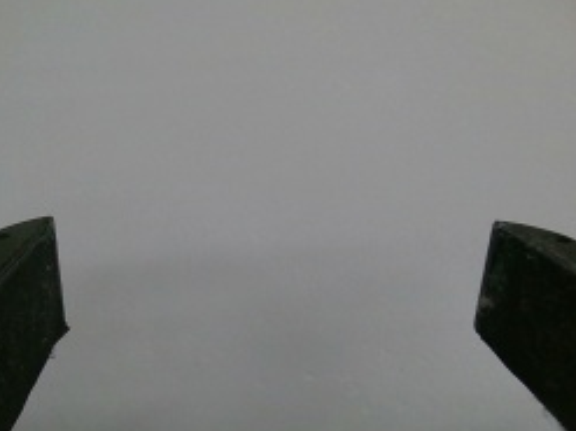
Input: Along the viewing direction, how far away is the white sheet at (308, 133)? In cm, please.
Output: approximately 22.3 centimeters
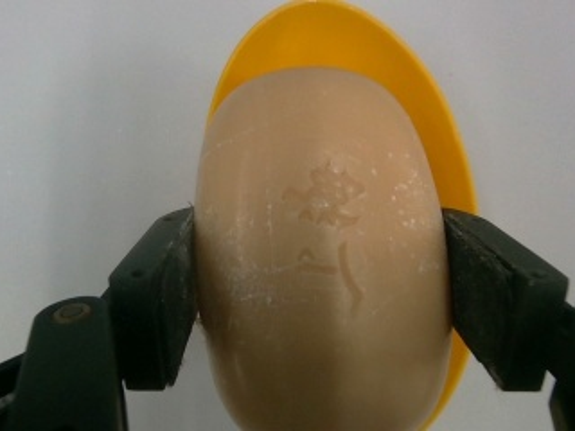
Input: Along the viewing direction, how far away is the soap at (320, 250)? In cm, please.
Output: approximately 7.7 centimeters
